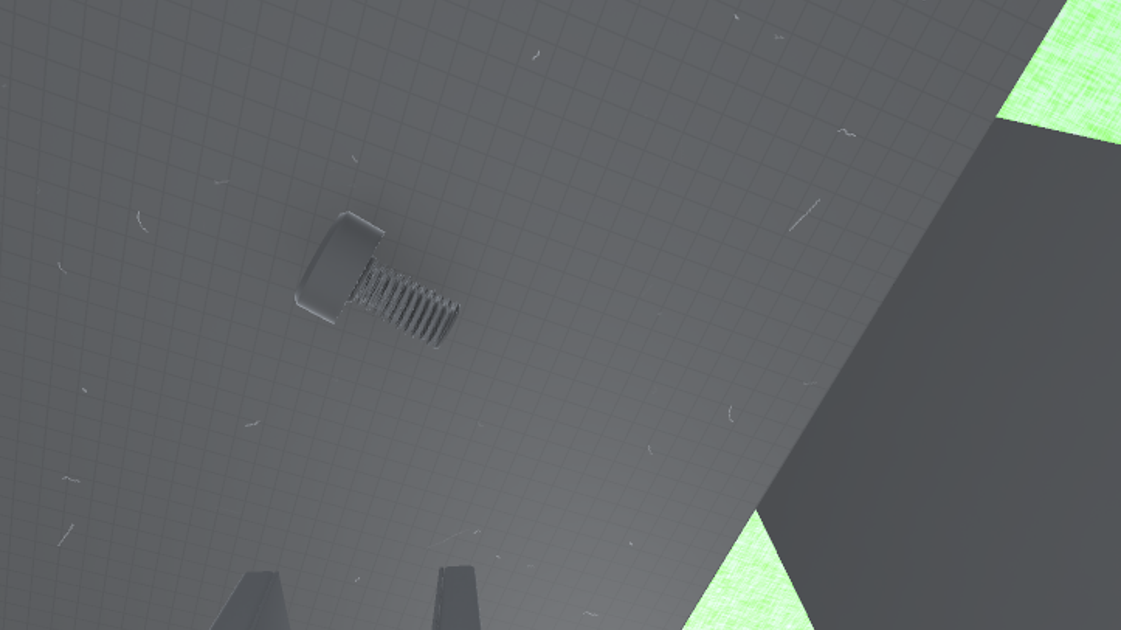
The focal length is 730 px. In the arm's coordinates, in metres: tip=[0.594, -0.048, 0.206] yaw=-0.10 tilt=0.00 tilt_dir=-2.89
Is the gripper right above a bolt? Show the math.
Bolt: at (358, 278)
Going straight down, the gripper lands at: (430, 349)
Error right in the picture ≈ -0.015 m
Error up in the picture ≈ 0.035 m
Picture right, in the arm's axes = (cos(yaw), sin(yaw)) = (cos(-0.10), sin(-0.10)) = (0.995, -0.100)
Picture up, in the arm's axes = (-sin(yaw), cos(yaw)) = (0.100, 0.995)
Move = error right × picture right + error up × picture up = -0.015 × (0.995, -0.100) + 0.035 × (0.100, 0.995) = (-0.011, 0.036) m
Goal = tip + move = (0.594, -0.048) + (-0.011, 0.036) = (0.583, -0.012) m
Distance to move = √((-0.011)² + 0.036²) = 0.038 m
Lined up (within 0.02 m)? 0.038 ≥ 0.02, so no
